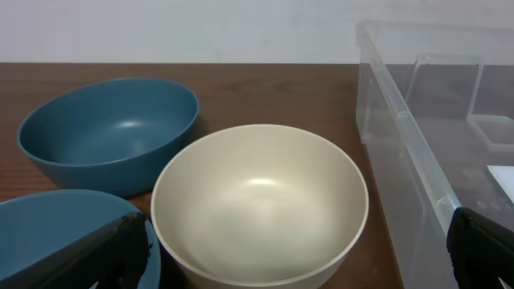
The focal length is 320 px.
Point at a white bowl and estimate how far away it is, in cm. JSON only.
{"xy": [261, 192], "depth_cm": 32.9}
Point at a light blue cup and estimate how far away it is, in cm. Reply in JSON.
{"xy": [36, 222], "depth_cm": 23.5}
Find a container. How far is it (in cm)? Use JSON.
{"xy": [476, 94], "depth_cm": 45.3}
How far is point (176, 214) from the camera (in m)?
0.260
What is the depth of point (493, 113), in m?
0.468
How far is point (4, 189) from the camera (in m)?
0.317
